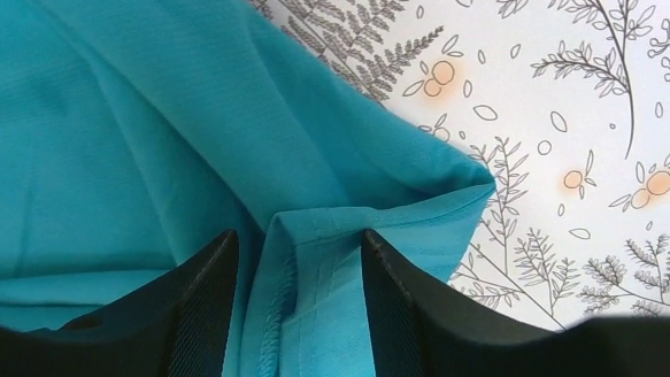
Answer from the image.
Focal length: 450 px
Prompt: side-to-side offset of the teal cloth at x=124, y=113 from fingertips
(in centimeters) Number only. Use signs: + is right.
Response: -5.5

